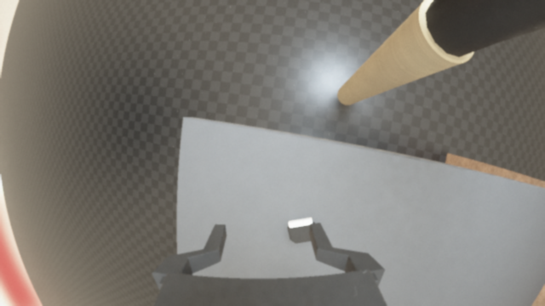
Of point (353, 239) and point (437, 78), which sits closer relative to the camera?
point (353, 239)

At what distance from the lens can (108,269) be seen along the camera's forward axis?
1.348 meters

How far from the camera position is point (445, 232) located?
0.777 ft

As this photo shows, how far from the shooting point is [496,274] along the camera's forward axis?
0.227 metres

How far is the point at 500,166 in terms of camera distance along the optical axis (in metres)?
0.834

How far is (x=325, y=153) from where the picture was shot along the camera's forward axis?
0.816 ft

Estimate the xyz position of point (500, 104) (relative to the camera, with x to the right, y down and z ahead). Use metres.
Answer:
(1.264, -0.267, 0.793)

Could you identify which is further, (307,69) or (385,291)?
(307,69)

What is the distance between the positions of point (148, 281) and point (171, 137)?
108.1cm

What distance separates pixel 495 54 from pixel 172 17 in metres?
1.819

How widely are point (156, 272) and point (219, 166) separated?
0.613 feet

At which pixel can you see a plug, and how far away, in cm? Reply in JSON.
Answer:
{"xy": [300, 230], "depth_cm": 25.5}

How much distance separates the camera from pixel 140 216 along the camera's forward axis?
119.3 cm

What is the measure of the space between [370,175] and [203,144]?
0.659 feet

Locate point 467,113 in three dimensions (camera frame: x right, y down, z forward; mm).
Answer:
(988, -200, 843)

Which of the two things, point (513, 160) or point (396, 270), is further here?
point (513, 160)

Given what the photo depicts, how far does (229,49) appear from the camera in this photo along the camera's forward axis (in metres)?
0.983

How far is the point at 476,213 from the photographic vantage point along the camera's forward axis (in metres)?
0.226
